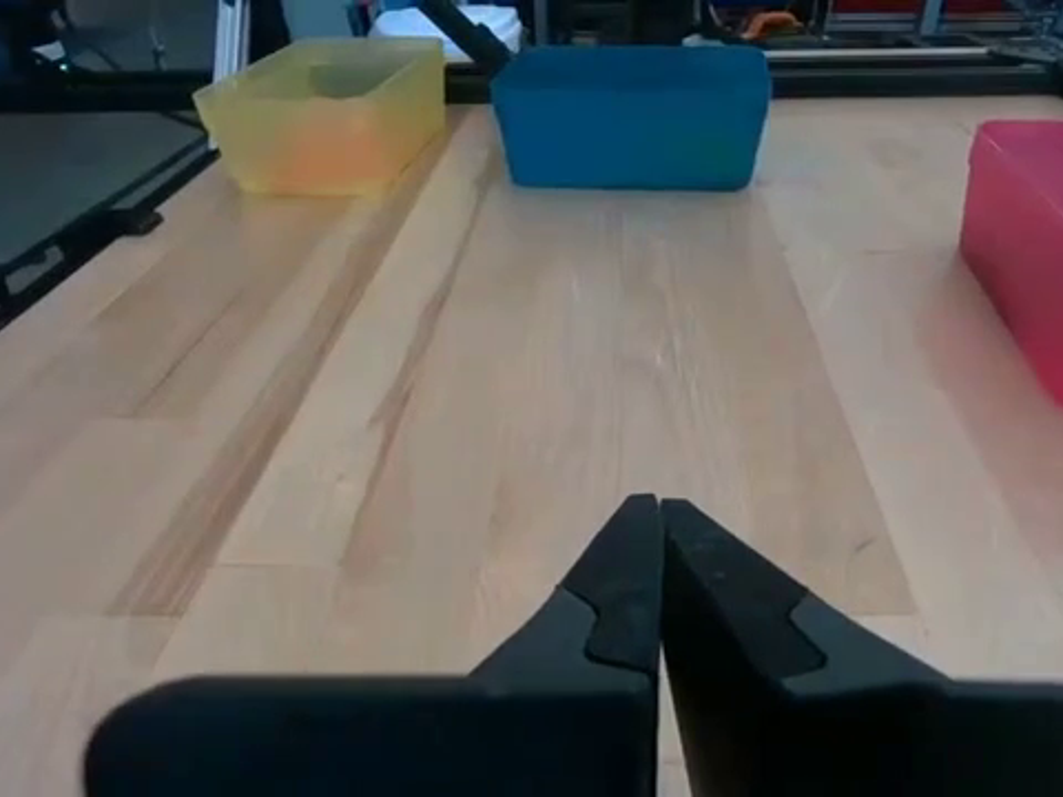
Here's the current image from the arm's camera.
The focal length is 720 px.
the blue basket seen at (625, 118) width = 173 mm.
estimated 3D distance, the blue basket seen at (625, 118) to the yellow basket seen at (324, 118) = 197 mm.
